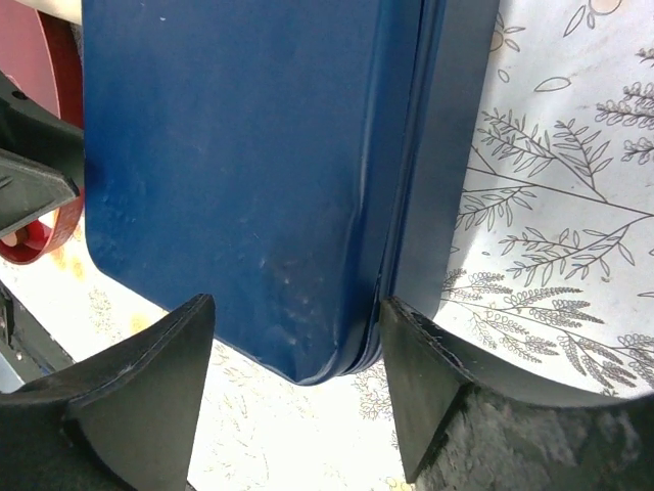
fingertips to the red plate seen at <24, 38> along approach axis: 31.7 cm.
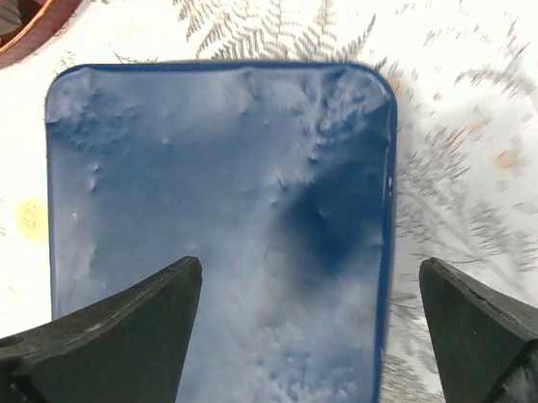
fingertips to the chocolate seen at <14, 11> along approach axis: 20.6 cm.
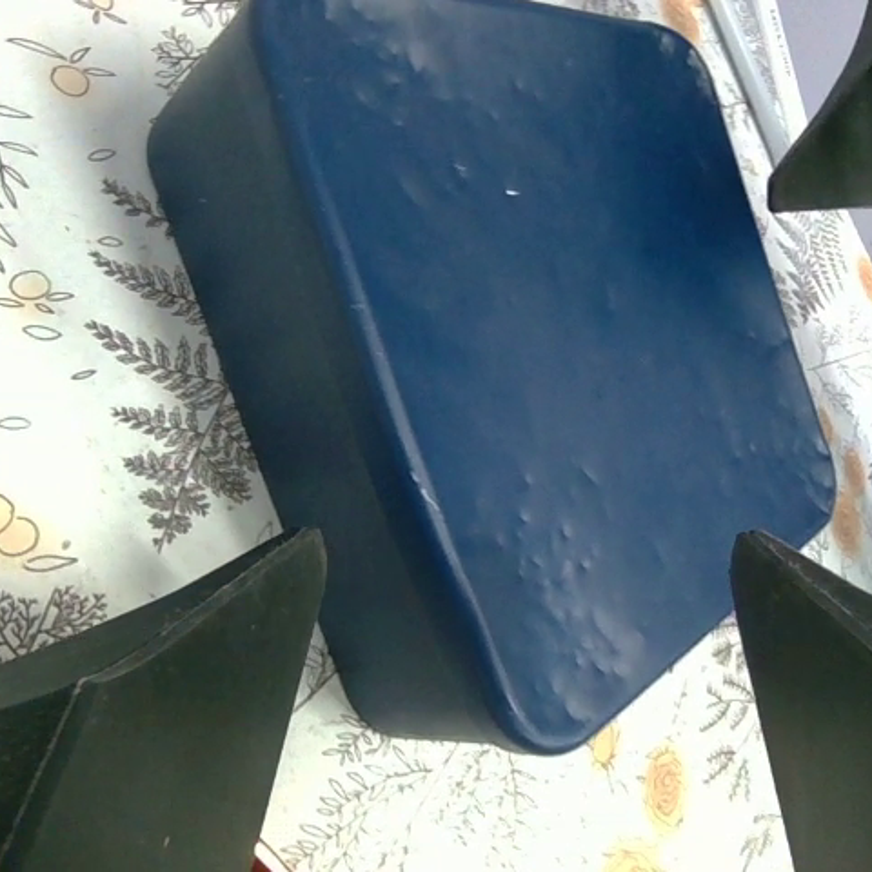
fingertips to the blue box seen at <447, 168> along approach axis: 8.7 cm.
